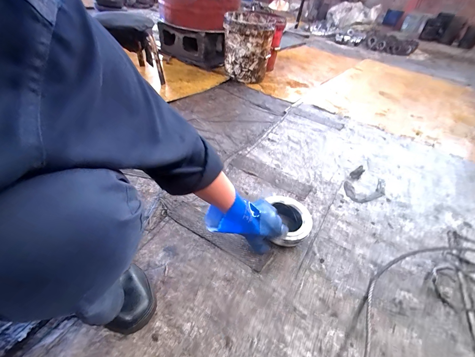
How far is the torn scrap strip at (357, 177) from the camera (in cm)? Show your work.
Opposite edges: (350, 173), (383, 195)
Physical size ≈ 15.0 cm
Apparent size = √((383 - 350)² + (195 - 173)²) = 40 px
Focal length ≈ 230 px
Distance = focal length · physical size / apparent size = 230 · 15.0 / 40 = 86.2 cm
